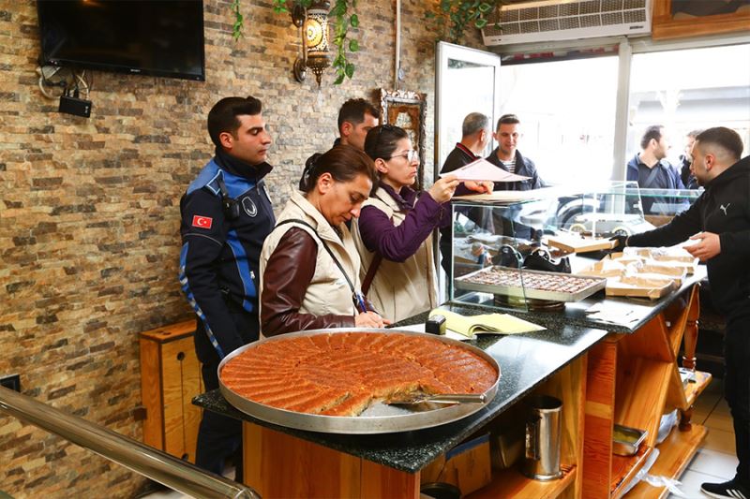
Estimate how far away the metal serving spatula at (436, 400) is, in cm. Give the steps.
Edges: (388, 400), (487, 398)
Actual size ≈ 23.4 cm
Apparent size = √((487 − 388)² + (400 − 398)²) = 99 px
Focal length ≈ 680 px
Depth = focal length × actual size ÷ apparent size = 680 × 23.4 ÷ 99 = 160.7 cm
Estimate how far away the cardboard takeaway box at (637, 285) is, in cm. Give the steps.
Edges: (605, 284), (676, 287)
Actual size ≈ 32.2 cm
Apparent size = √((676 − 605)² + (287 − 284)²) = 71 px
Depth = focal length × actual size ÷ apparent size = 680 × 32.2 ÷ 71 = 308.4 cm
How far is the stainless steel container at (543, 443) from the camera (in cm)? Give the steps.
Edges: (543, 395), (543, 480)
Actual size ≈ 28.7 cm
Apparent size = 480 − 395 = 85 px
Depth = focal length × actual size ÷ apparent size = 680 × 28.7 ÷ 85 = 229.6 cm
